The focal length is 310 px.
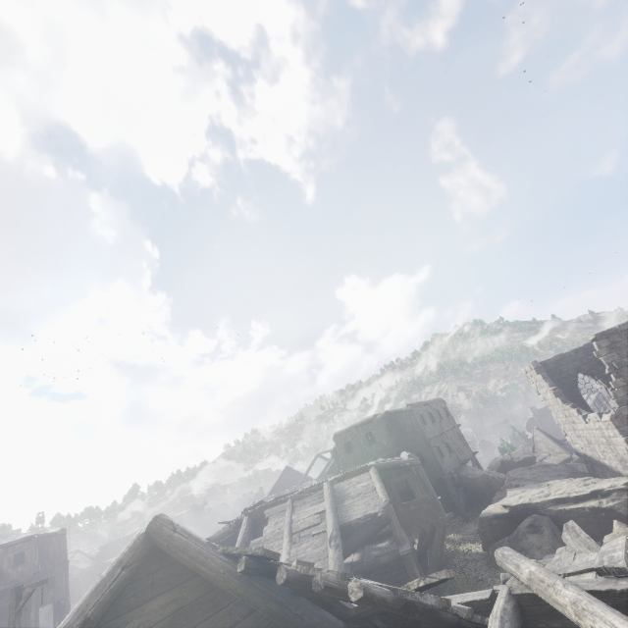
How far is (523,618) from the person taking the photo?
539 cm

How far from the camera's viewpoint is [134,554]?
541cm

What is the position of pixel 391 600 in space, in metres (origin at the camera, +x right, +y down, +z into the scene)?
(1.05, 3.89, 4.27)

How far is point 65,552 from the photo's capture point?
99.4ft

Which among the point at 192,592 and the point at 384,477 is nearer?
the point at 192,592

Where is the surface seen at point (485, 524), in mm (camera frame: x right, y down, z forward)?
(8938, 10987, 16391)

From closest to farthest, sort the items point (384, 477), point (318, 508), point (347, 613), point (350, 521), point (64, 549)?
point (347, 613), point (350, 521), point (318, 508), point (384, 477), point (64, 549)

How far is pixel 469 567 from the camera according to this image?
15688 millimetres

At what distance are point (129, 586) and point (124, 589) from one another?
154mm

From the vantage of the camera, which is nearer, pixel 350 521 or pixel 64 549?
pixel 350 521

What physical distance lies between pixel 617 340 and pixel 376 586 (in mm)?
20488

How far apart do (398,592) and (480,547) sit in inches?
708

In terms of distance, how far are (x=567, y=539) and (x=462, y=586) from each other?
9.13 meters

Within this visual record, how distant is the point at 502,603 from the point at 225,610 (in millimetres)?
5089

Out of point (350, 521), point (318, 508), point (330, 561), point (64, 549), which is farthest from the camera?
point (64, 549)

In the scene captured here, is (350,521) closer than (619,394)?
Yes

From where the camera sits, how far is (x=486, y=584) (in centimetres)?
1356

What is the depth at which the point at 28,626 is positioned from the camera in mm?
21453

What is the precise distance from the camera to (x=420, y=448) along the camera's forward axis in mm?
25219

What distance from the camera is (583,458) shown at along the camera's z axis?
65.4 ft

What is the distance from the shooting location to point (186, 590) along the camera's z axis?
588 centimetres

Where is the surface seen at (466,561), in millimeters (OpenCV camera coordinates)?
(7957, 12921, 16375)

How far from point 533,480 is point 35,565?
1591 inches
